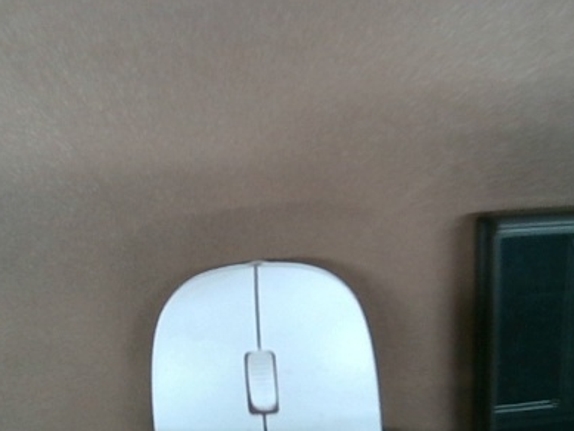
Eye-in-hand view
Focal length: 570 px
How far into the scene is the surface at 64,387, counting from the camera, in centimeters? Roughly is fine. 15 centimeters
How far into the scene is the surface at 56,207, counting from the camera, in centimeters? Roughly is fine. 15 centimeters
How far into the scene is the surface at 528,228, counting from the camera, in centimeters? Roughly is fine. 13 centimeters
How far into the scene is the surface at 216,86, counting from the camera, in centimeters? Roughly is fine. 14 centimeters
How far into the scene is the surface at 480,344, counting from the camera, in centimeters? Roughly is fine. 14 centimeters
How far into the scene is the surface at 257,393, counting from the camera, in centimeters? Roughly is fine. 13 centimeters
